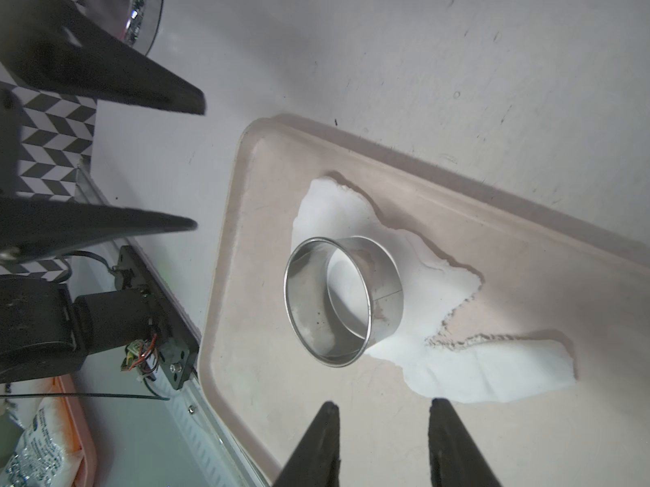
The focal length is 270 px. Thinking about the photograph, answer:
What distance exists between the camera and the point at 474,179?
14.0 centimetres

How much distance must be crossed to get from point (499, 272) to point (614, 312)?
4.9 cm

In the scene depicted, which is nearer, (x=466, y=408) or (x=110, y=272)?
(x=466, y=408)

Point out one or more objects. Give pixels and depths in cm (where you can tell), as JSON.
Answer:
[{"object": "thin ragged white sheet", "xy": [484, 371], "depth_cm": 13.6}, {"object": "metal ring cutter", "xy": [384, 286]}]

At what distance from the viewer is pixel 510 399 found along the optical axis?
5.19 inches

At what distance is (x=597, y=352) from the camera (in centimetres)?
11.1

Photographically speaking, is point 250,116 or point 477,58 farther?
point 250,116

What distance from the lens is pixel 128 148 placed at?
409mm

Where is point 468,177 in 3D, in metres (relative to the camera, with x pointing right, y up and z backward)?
(0.079, 0.033, -0.142)

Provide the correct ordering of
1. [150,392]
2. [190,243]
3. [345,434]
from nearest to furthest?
[345,434] < [190,243] < [150,392]

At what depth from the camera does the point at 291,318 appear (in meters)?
0.187

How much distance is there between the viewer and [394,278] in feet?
0.538

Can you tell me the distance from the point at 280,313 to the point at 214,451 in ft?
0.666

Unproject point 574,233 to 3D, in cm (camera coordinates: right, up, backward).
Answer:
(11.7, 0.5, -11.5)

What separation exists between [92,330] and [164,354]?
0.247 feet

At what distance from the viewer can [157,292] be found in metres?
0.372

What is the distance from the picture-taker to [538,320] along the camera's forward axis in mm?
124

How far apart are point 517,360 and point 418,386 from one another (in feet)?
0.192
